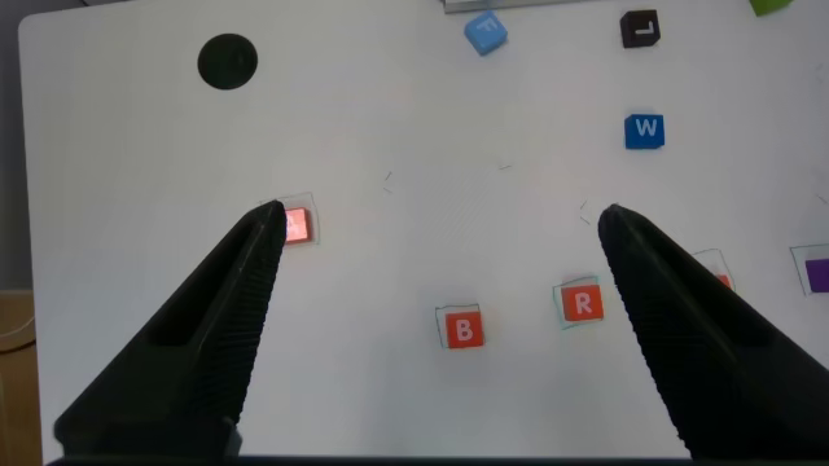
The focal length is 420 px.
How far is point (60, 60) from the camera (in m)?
0.407
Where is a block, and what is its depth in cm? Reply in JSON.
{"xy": [485, 31], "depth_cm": 39.5}
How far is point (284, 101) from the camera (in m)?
0.402
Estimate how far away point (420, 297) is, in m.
0.380
